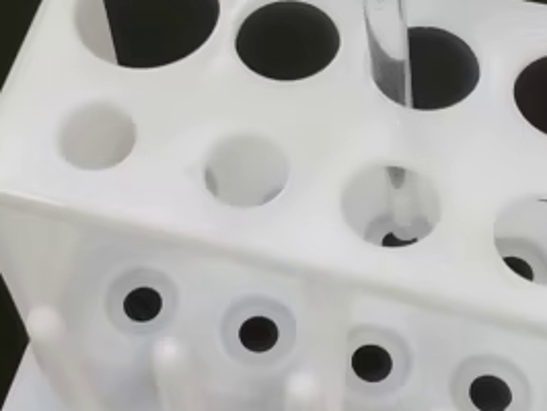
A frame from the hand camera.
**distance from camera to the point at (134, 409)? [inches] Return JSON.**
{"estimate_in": 12.3}

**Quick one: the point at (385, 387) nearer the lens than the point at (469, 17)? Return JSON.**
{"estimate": false}

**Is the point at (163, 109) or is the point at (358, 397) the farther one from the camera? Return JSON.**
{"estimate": "point at (358, 397)"}

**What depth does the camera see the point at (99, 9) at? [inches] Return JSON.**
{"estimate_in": 11.0}

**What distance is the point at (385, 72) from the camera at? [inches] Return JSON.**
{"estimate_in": 9.7}

